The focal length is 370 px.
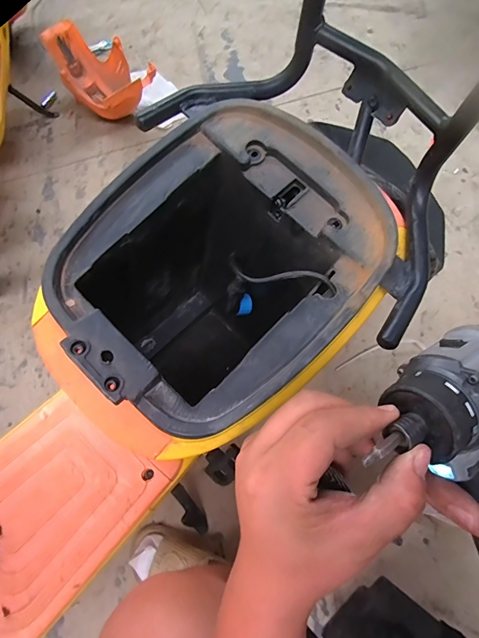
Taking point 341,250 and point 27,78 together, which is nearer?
point 341,250

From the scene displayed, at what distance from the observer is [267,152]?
0.372 m

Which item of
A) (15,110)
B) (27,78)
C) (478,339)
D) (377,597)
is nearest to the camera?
(478,339)

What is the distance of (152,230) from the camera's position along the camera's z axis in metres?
0.385

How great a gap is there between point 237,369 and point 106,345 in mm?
114

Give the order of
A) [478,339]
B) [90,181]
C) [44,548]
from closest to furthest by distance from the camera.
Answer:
[478,339] < [44,548] < [90,181]

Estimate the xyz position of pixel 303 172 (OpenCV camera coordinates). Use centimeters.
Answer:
(6.3, -14.5, 36.3)

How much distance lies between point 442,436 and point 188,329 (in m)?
0.490

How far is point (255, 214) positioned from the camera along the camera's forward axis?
0.396 metres

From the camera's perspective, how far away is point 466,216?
1124mm

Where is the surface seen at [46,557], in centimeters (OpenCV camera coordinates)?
(-28.7, 35.5, 54.7)

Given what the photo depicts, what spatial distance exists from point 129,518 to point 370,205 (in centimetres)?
55.9

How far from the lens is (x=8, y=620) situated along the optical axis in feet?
1.708

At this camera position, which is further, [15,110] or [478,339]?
[15,110]

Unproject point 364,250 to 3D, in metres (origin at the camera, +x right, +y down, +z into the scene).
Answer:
(0.115, -0.063, 0.338)

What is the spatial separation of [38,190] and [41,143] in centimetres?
23.0

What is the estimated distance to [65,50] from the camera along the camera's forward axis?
1.373 metres

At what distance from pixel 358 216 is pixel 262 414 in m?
0.208

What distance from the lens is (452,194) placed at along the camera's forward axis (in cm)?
117.8

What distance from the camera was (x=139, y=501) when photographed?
0.578 meters

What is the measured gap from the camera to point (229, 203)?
16.34 inches

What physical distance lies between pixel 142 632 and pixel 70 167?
135.8cm

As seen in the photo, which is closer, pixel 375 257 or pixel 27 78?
pixel 375 257
